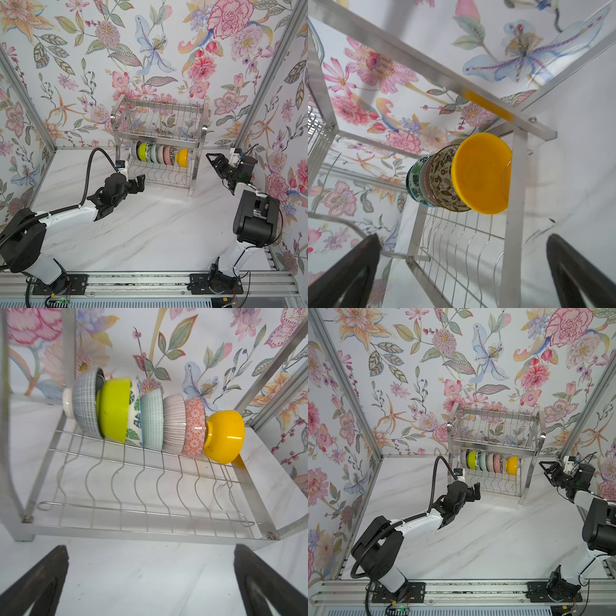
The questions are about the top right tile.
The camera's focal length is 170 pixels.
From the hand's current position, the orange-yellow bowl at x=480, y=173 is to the right.
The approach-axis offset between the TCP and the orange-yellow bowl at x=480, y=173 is 0.157 m.
